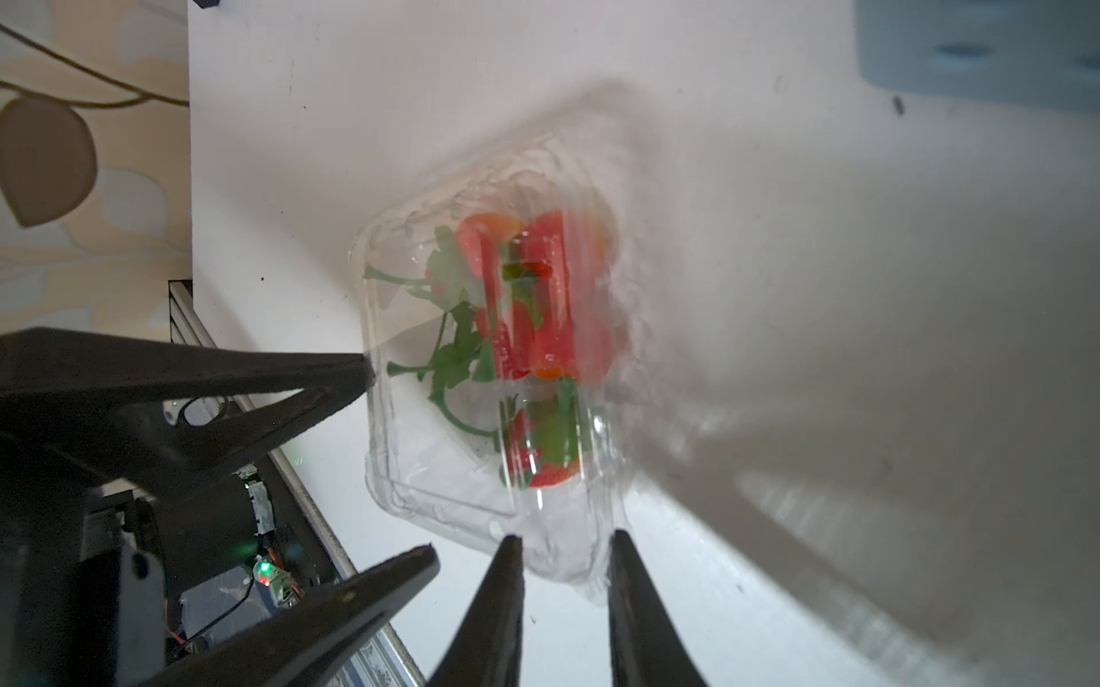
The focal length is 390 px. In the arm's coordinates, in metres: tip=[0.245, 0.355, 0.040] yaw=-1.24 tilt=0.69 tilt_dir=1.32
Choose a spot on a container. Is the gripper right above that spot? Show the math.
Container: pixel (494, 330)
Where the gripper would land: (610, 504)
Gap right in the image ~ -0.036 m
Gap up in the image ~ 0.050 m
Image right, in the arm's axes = (cos(yaw), sin(yaw)) = (cos(-1.24), sin(-1.24)) = (0.325, -0.946)
Image up, in the arm's axes = (-sin(yaw), cos(yaw)) = (0.946, 0.325)
Move = gap right * image right + gap up * image up = -0.036 * (0.325, -0.946) + 0.050 * (0.946, 0.325) = (0.036, 0.050) m
New position = tip + move = (0.245, 0.355) + (0.036, 0.050) = (0.281, 0.405) m
Distance to move = sqrt(0.036**2 + 0.050**2) = 0.062 m
Lined up (within 0.02 m)? 0.062 >= 0.02, so no
